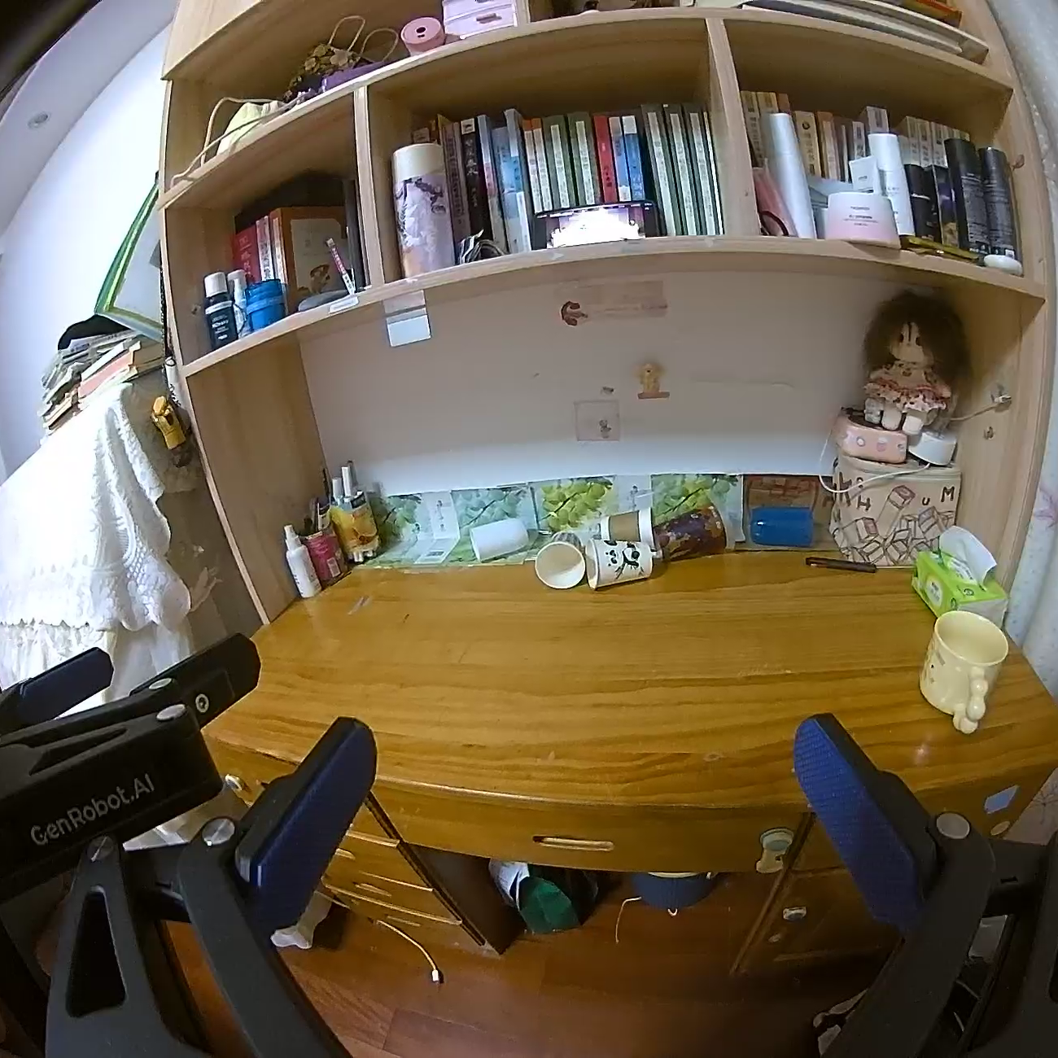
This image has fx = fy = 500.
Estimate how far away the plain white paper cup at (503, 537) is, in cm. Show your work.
Actual span ≈ 9.7 cm
Edges: (472, 546), (527, 531)
Apparent span = √((527 − 472)² + (546 − 531)²) = 57 px
Distance from the camera = focal length × actual span / apparent span = 500 × 9.7 / 57 = 85.1 cm
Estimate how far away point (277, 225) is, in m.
0.534
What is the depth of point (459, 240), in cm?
49.2
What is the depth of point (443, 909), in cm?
70.1
